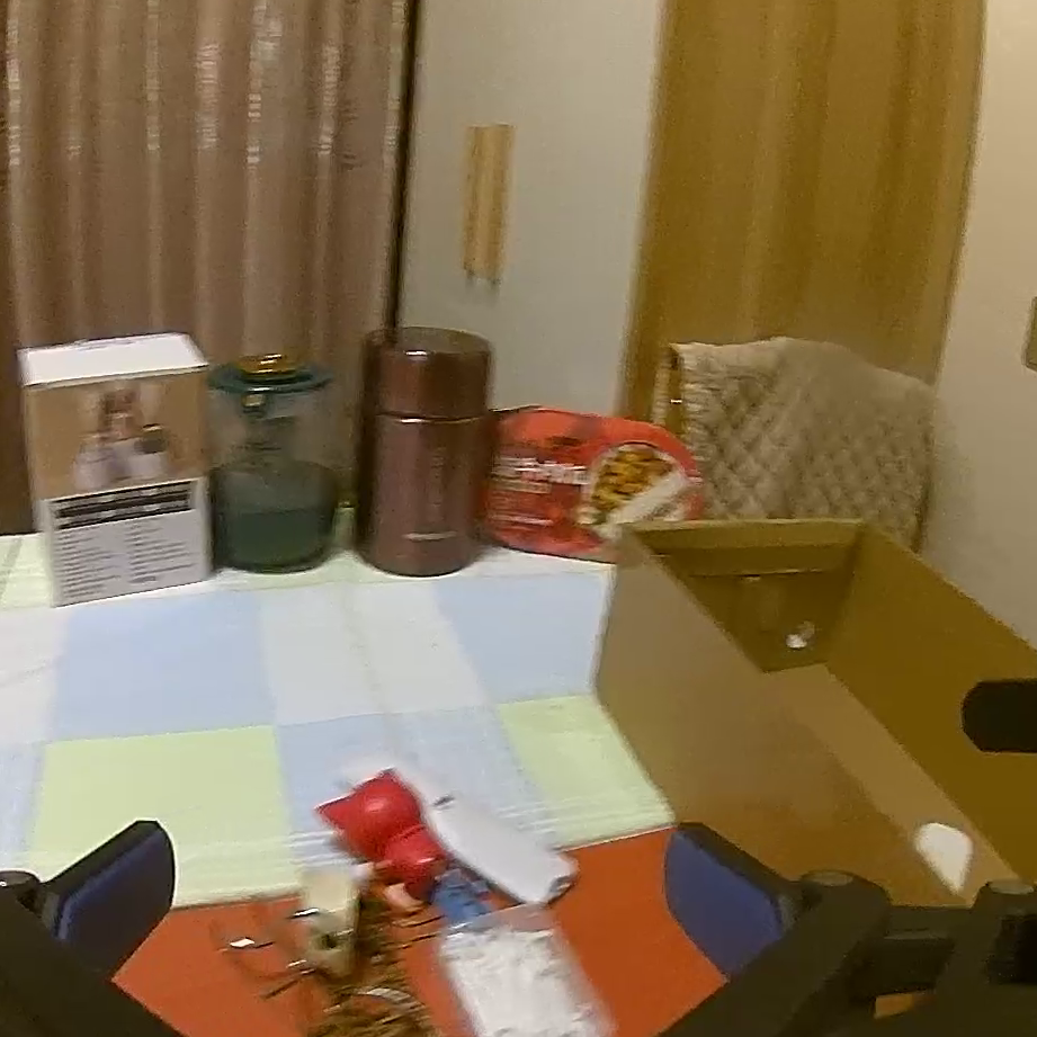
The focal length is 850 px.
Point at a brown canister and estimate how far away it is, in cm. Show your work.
Location: (425, 452)
Edge pixels: (419, 575), (432, 329)
Size in pixels = sqrt((432 - 419)^2 + (575 - 329)^2) = 246 px
Physical size ≈ 20.5 cm
Depth = focal length * physical size / size in pixels = 850 * 20.5 / 246 = 70.8 cm
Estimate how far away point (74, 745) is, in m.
0.491
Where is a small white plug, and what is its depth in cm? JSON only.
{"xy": [329, 919], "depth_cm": 35.2}
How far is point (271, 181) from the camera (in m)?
1.301
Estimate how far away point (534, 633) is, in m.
0.644
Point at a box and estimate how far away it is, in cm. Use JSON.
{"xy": [839, 703], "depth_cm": 58.4}
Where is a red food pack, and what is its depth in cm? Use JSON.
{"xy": [597, 472], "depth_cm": 73.1}
